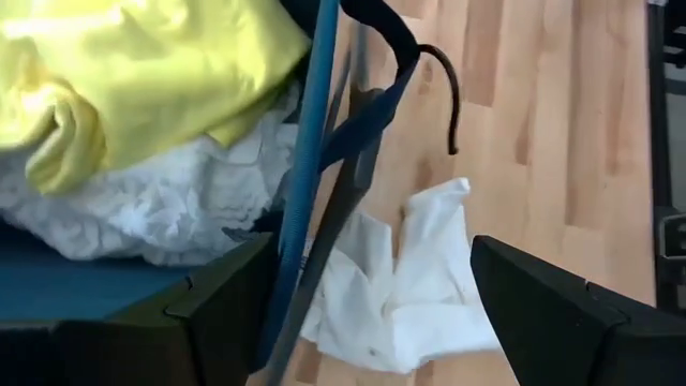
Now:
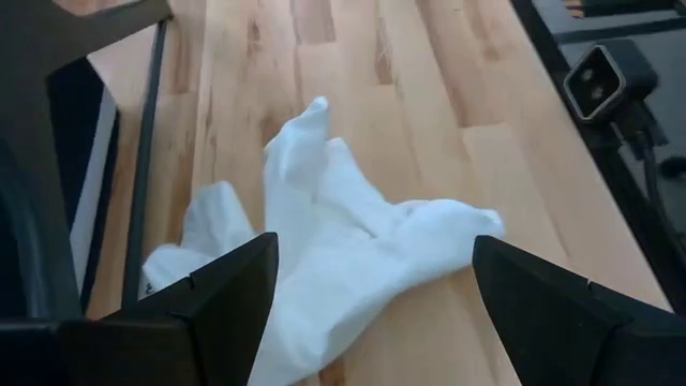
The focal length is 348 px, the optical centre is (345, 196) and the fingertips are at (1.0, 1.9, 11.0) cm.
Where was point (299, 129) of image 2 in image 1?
[444, 203]
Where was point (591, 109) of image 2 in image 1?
[673, 254]
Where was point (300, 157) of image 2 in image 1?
[439, 224]
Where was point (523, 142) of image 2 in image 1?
[608, 250]
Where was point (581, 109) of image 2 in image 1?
[665, 249]
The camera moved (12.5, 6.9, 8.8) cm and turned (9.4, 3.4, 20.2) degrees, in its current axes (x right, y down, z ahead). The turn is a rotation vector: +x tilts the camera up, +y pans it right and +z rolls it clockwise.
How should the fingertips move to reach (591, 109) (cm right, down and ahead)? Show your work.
Match in image 1: (673, 254)
Lens distortion: small
Without the rotation = (673, 254) rotated by (-9.4, -3.4, -20.2) degrees = (650, 198)
Disparity in y = 198 - 109 = 89 px
Pixels from centre = 198 - 196 = 2 px
Depth = (focal length × move down - pixels from centre × move ahead) / disparity = (348 × 6.9 - 2 × 8.8) / 89 = (2401.2 - 17.6) / 89 = 2383.6 / 89 = 26.8 cm
Right of the camera ≈ 19.2 cm
Down from the camera ≈ -6.7 cm
From the fingertips = (right, down, depth) - fingertips = (19.2, -6.7, 26.8) - (1.0, 1.9, 11.0) = (18.2, -8.6, 15.8) cm
Between the fingers? no
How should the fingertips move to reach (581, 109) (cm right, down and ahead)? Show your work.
Match in image 1: (665, 249)
Lens distortion: small
Without the rotation = (665, 249) rotated by (-9.4, -3.4, -20.2) degrees = (641, 196)
Disparity in y = 196 - 109 = 87 px
Pixels from centre = 196 - 196 = 0 px
Depth = (focal length × move down - pixels from centre × move ahead) / disparity = (348 × 6.9 - 0 × 8.8) / 87 = (2401.2 - 0) / 87 = 2401.2 / 87 = 27.6 cm
Right of the camera ≈ 19.0 cm
Down from the camera ≈ -6.9 cm
From the fingertips = (right, down, depth) - fingertips = (19.0, -6.9, 27.6) - (1.0, 1.9, 11.0) = (18.0, -8.8, 16.6) cm
Between the fingers? no
